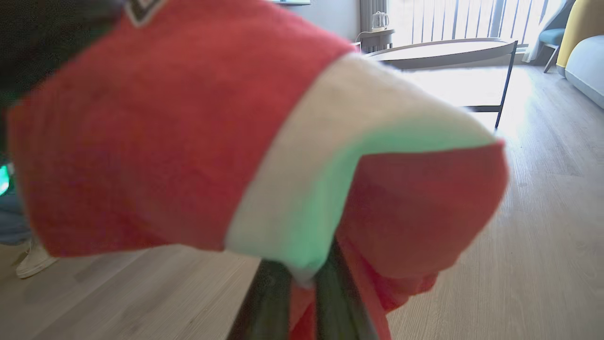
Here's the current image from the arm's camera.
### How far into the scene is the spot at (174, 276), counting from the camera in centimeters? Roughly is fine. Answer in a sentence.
In this image, the depth of the spot at (174, 276) is roughly 80 cm.

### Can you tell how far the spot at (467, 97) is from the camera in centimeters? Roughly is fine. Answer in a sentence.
In this image, the depth of the spot at (467, 97) is roughly 174 cm.

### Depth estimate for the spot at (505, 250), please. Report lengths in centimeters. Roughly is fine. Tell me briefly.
The camera depth at the spot at (505, 250) is 64 cm.

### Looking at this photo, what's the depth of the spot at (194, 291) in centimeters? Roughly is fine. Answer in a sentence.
The camera is separated from the spot at (194, 291) by 73 cm.

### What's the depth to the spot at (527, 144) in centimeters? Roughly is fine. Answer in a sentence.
The camera sees the spot at (527, 144) at a depth of 107 cm.

